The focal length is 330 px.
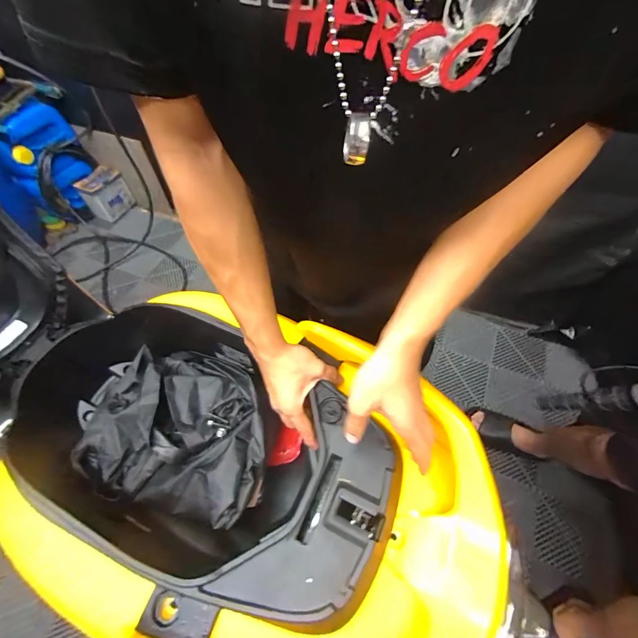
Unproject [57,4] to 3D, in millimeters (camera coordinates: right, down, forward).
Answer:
(-169, -204, 212)

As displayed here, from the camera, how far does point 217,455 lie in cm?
51.6

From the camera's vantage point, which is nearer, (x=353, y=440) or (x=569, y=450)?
(x=353, y=440)

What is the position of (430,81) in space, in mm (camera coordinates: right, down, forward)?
(63, -133, 184)

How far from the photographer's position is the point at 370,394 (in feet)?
1.11

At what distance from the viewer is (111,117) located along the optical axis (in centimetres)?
122.5

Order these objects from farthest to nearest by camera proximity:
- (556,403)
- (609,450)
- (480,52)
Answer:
(556,403) → (609,450) → (480,52)

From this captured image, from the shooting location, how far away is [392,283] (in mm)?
453

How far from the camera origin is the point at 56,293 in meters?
0.68

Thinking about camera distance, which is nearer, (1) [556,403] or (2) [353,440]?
(2) [353,440]

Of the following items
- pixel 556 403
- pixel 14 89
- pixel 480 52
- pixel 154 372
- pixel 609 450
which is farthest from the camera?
pixel 14 89

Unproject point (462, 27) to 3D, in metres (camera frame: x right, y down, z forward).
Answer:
(0.070, -0.143, 0.160)

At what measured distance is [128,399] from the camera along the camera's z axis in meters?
0.62

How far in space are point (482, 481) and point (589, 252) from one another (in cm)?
101.2

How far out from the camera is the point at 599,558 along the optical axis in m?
0.98

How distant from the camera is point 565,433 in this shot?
1.08m

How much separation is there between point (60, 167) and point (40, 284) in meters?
1.31

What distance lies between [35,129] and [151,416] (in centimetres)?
170.0

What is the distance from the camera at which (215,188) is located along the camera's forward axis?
321mm

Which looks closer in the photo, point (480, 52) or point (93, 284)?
point (480, 52)

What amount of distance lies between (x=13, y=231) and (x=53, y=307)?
0.544 ft

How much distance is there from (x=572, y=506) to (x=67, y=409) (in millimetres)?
1453

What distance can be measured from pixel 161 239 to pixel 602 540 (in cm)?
208.7
